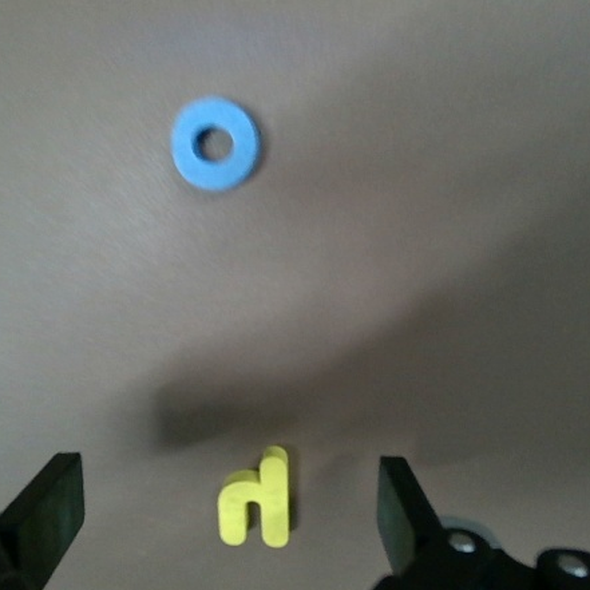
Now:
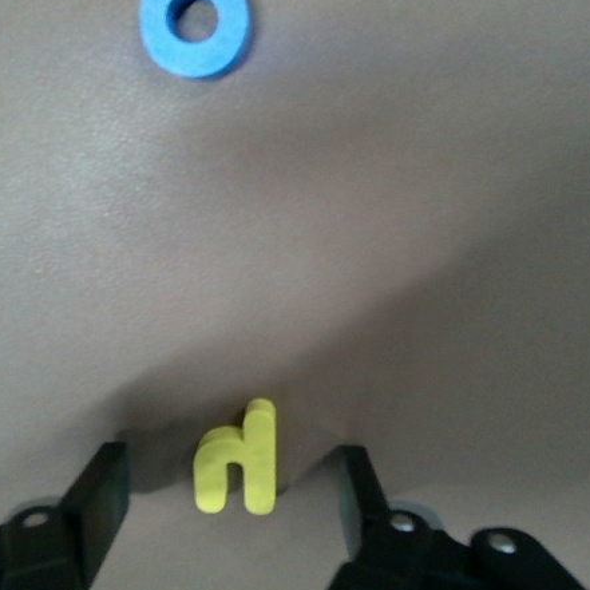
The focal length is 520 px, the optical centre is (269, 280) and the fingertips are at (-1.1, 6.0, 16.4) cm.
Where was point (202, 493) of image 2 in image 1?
[226, 527]
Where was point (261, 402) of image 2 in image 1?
[275, 448]
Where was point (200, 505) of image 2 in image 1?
[224, 538]
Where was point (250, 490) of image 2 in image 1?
[267, 525]
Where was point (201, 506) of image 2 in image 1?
[225, 539]
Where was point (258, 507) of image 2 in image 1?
[275, 540]
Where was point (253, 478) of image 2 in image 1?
[269, 514]
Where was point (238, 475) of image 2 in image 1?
[256, 513]
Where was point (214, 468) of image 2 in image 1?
[236, 506]
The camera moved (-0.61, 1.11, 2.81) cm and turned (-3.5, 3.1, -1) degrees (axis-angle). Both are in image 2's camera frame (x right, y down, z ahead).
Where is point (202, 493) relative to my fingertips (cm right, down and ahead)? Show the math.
In image 1: (226, 527)
Lens distortion: small
Without the rotation = (226, 527) rotated by (3.5, -3.1, 1) degrees = (195, 489)
Disparity in x = 195 - 202 = -7 px, too small to triangulate
Depth by eye ≈ 14.7 cm
Right of the camera = (x - centre x) · depth / focal length = (202 - 269) · 14.7 / 520 = -1.9 cm
Down from the camera = (y - centre y) · depth / focal length = (493 - 280) · 14.7 / 520 = 6.0 cm
From the fingertips = (right, down, depth) - fingertips = (-1.9, 6.0, 14.7) - (-1.1, 6.0, 16.4) = (-0.8, 0.0, -1.7) cm
Between the fingers? yes
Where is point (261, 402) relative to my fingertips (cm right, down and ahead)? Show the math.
In image 1: (275, 448)
Lens distortion: small
Without the rotation = (275, 448) rotated by (3.5, -3.1, 1) degrees = (244, 414)
Disparity in x = 244 - 261 = -17 px
Pixels from centre = 244 - 269 = -25 px
Depth = (focal length · move right - pixels from centre · move ahead) / disparity = (520 · (-0.61) - (-25) · 2.81) / (-17) = (-317.2 - (-70.25)) / (-17) = -246.95 / (-17) = 14.5 cm
Right of the camera = (x - centre x) · depth / focal length = (261 - 269) · 14.5 / 520 = -0.2 cm
Down from the camera = (y - centre y) · depth / focal length = (402 - 280) · 14.5 / 520 = 3.4 cm
From the fingertips = (right, down, depth) - fingertips = (-0.2, 3.4, 14.5) - (-1.1, 6.0, 16.4) = (0.9, -2.6, -1.9) cm
Between the fingers? no
